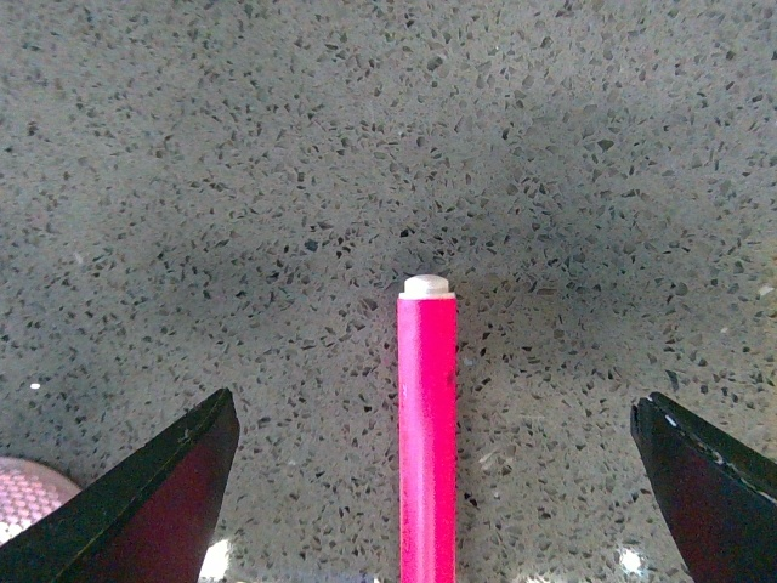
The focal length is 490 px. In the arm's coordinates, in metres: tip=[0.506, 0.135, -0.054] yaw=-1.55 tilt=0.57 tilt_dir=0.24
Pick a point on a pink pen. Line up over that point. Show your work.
Pink pen: at (425, 304)
Where the gripper would land: (431, 388)
Gap right in the picture ≈ -0.002 m
Gap up in the picture ≈ 0.021 m
Picture right, in the arm's axes = (cos(yaw), sin(yaw)) = (cos(-1.55), sin(-1.55)) = (0.021, -1.000)
Picture up, in the arm's axes = (-sin(yaw), cos(yaw)) = (1.000, 0.021)
Move = gap right * picture right + gap up * picture up = -0.002 * (0.021, -1.000) + 0.021 * (1.000, 0.021) = (0.021, 0.002) m
Goal = tip + move = (0.506, 0.135) + (0.021, 0.002) = (0.527, 0.137) m
Length of the move = sqrt(0.021^2 + 0.002^2) = 0.021 m
Already lined up (within 0.02 m)? 0.021 >= 0.02, so no
